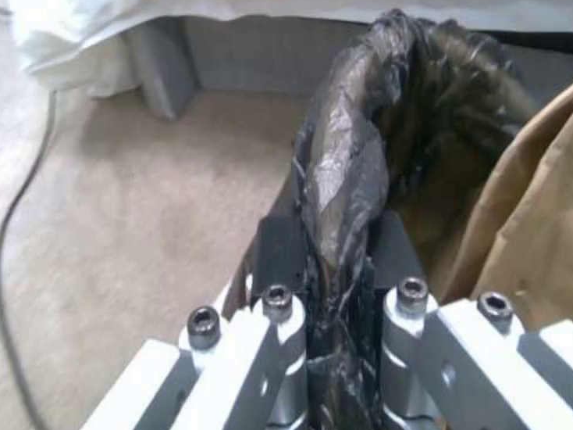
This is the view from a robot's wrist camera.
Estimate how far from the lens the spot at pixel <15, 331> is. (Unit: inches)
23.1 in, roughly.
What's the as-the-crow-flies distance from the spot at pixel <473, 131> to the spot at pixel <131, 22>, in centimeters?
I'd say 59.9 cm.
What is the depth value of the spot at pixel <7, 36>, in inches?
42.2 in from the camera.
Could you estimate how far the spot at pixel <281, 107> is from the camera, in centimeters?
The spot at pixel <281, 107> sits about 79.3 cm away.
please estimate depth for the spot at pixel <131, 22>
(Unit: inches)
The camera is 24.5 in from the spot at pixel <131, 22>.
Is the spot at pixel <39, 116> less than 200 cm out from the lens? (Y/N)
Y.
